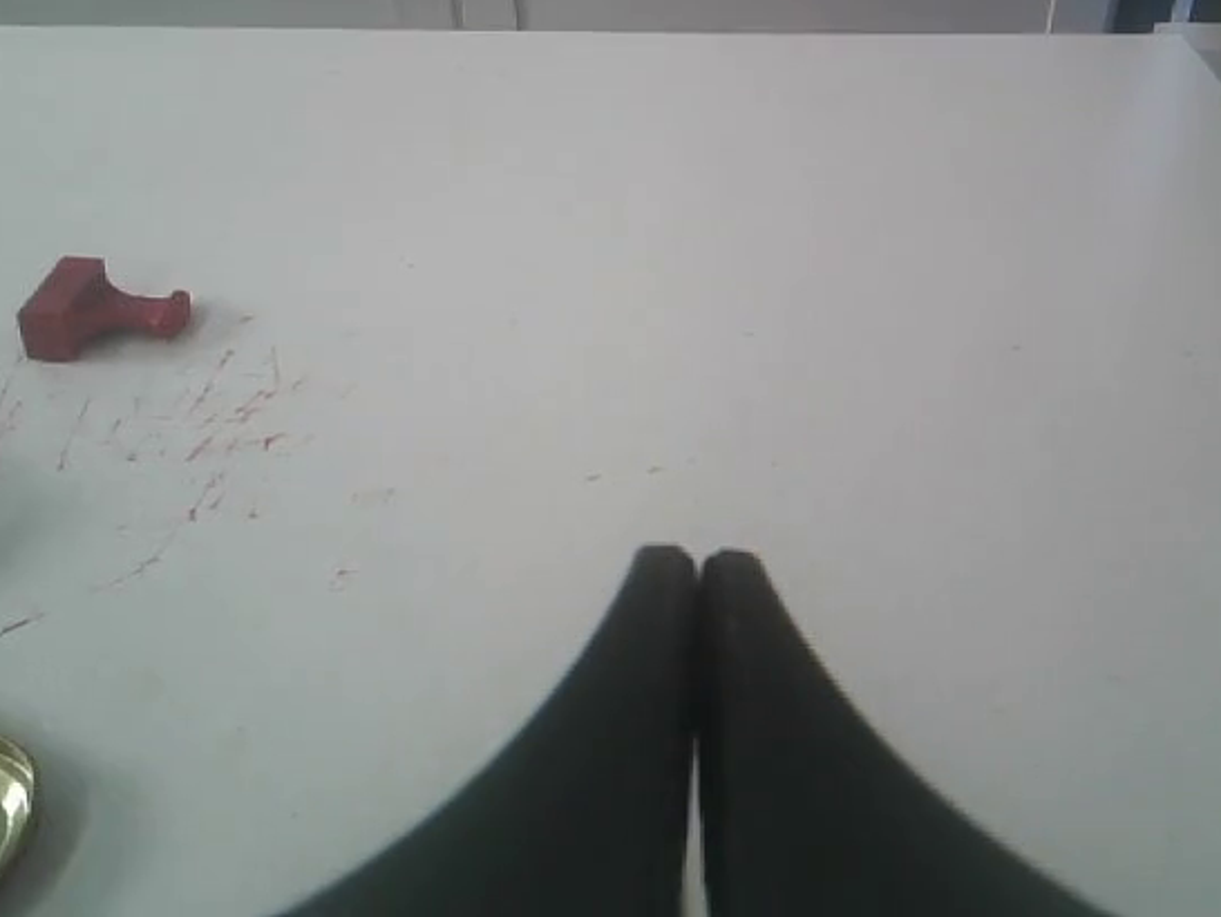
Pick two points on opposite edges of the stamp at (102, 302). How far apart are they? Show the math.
Physical size ~ 3.3 cm
Edge pixels: (92, 258), (110, 338)
Size in the image = sqrt((110 - 92)**2 + (338 - 258)**2) = 82 px
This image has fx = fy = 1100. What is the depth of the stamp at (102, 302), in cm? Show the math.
Distance from the camera = focal length * physical size / size in the image = 1100 * 3.3 / 82 = 44.3 cm
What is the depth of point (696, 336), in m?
0.432
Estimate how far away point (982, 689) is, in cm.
29.9
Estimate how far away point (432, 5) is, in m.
0.864
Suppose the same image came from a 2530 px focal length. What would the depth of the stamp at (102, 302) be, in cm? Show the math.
Distance from the camera = focal length * physical size / size in the image = 2530 * 3.3 / 82 = 101.8 cm
